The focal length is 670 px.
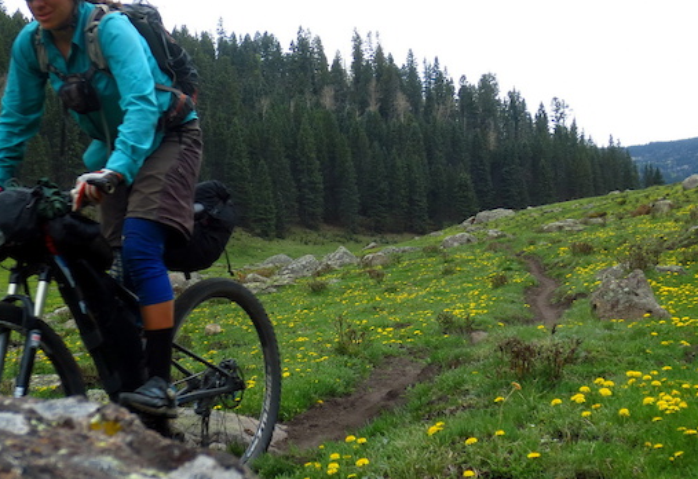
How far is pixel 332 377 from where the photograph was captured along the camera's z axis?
8.90m

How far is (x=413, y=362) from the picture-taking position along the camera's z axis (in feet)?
34.4

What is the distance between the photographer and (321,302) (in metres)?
20.6

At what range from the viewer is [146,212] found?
393 centimetres

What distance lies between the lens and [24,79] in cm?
396

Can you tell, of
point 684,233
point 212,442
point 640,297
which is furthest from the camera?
point 684,233

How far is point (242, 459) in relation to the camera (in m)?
5.22

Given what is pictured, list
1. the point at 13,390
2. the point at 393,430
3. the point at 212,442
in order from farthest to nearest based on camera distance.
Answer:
the point at 393,430 > the point at 212,442 > the point at 13,390

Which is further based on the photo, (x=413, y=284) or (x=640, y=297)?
(x=413, y=284)

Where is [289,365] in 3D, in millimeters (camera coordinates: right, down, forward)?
(-916, 1942, 10100)

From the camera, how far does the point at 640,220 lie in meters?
31.6

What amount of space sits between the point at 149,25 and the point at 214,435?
10.5 feet

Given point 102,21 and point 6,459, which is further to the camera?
point 102,21

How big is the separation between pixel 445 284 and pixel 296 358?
11.2 m

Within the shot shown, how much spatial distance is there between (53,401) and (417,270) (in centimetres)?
2497

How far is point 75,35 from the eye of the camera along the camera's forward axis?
12.3ft

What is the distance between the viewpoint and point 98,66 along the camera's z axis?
3.79 meters

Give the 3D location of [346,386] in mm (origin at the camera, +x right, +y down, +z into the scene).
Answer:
(-43, 1974, 8848)

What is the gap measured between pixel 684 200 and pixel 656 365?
30.5 m

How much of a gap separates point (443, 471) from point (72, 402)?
359cm

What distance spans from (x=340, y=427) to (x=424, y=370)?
2856 mm

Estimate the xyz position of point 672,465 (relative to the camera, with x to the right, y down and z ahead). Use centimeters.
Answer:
(232, 163, 484)
